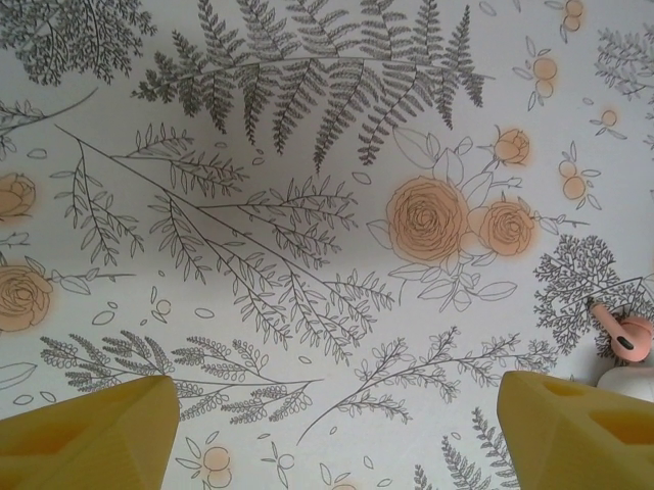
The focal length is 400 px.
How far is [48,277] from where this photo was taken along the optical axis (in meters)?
0.158

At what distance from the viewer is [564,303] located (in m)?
0.196

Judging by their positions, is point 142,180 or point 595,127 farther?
point 595,127

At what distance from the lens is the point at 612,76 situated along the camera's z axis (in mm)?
205

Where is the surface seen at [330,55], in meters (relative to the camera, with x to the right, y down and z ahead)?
(0.000, -0.086, 0.180)

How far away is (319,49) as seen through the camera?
17.9 centimetres

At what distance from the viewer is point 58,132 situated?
16.0 centimetres

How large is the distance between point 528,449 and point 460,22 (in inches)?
7.40

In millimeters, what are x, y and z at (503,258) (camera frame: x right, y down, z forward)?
(83, 6, 191)

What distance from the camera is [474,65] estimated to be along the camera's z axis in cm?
19.2

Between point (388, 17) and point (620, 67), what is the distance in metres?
0.127

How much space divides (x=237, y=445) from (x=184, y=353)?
45mm

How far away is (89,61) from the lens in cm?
16.3

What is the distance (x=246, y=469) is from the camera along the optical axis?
0.168m

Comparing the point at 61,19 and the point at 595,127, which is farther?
the point at 595,127

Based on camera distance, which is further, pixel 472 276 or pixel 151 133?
pixel 472 276

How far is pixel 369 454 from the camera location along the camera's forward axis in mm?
177

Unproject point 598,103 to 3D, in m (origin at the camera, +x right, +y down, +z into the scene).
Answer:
(0.138, -0.073, 0.203)

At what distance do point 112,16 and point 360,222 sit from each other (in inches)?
5.34

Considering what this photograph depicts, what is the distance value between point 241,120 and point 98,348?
4.39 inches

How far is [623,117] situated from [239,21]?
198mm
